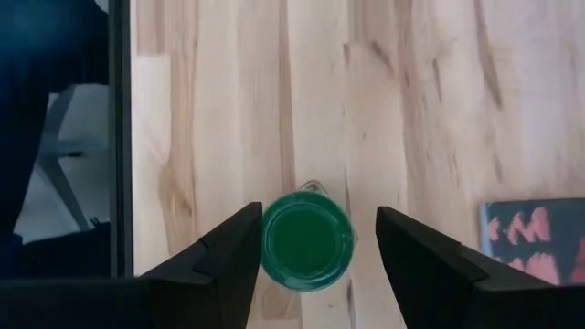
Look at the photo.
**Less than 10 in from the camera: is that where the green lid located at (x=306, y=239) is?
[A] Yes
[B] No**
[A]

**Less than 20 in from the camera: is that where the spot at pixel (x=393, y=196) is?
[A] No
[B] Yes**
[B]

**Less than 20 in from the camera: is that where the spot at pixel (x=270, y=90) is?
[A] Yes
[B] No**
[A]

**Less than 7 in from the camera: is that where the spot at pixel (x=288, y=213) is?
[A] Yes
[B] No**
[A]

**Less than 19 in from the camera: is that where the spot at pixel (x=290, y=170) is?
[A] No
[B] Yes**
[B]

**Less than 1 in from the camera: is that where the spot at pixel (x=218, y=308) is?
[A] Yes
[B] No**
[B]

